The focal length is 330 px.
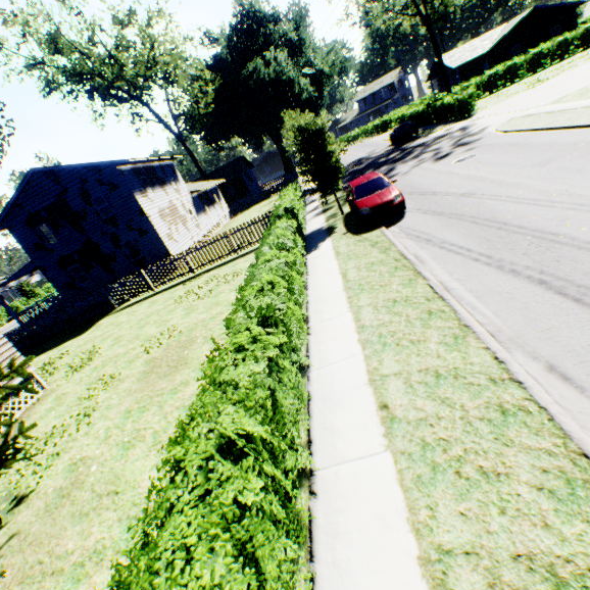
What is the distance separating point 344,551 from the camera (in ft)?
11.8

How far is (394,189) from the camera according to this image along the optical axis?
13204mm

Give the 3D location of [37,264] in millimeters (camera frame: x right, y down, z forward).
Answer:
(-19996, -2343, 25387)

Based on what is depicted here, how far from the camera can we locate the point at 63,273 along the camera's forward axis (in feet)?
84.1

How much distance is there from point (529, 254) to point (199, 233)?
28355 mm

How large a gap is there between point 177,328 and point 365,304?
323 inches

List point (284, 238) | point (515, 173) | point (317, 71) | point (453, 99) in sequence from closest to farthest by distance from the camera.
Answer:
point (284, 238), point (515, 173), point (453, 99), point (317, 71)

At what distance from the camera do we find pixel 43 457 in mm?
8554

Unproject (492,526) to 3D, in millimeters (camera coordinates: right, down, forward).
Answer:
(1935, 2264, 3215)

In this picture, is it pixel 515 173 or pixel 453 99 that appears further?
pixel 453 99

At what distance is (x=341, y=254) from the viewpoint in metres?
11.9

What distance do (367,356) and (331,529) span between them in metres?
3.03

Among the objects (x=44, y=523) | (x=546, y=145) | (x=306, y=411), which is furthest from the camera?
(x=546, y=145)

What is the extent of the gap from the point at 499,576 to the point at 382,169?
25.5 metres

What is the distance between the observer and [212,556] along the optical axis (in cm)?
254

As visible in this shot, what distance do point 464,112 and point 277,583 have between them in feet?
120

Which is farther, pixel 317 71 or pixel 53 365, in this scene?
pixel 317 71

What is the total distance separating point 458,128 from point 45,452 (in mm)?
31612

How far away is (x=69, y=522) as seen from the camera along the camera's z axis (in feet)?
19.8

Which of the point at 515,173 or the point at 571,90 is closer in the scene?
the point at 515,173

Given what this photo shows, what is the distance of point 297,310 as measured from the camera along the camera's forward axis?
7781mm

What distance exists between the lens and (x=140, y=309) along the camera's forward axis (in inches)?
741

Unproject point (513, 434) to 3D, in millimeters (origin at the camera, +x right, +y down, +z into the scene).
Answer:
(2590, 1647, 3871)
